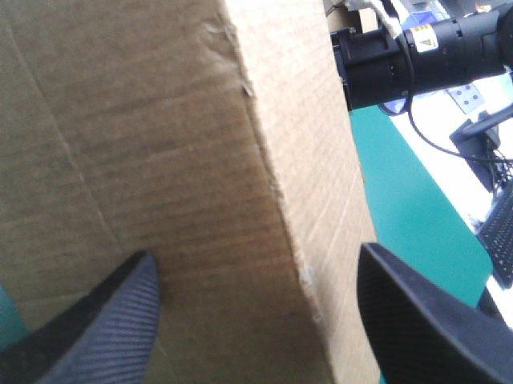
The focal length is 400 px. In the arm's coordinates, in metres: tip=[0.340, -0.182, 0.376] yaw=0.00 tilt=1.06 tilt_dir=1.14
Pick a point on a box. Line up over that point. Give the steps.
Box: pixel (179, 128)
Where the gripper would land: (258, 276)
Error right in the image ≈ -0.039 m
Error up in the image ≈ 0.028 m
Image right, in the arm's axes = (cos(yaw), sin(yaw)) = (cos(0.00), sin(0.00)) = (1.000, 0.000)
Image up, in the arm's axes = (-sin(yaw), cos(yaw)) = (0.000, 1.000)
Move = error right × image right + error up × image up = -0.039 × (1.000, 0.000) + 0.028 × (0.000, 1.000) = (-0.039, 0.028) m
Target = tip + move = (0.340, -0.182) + (-0.039, 0.028) = (0.301, -0.154) m
Length of the move = √((-0.039)² + 0.028²) = 0.048 m
Lined up already (within 0.02 m)? 0.048 ≥ 0.02, so no
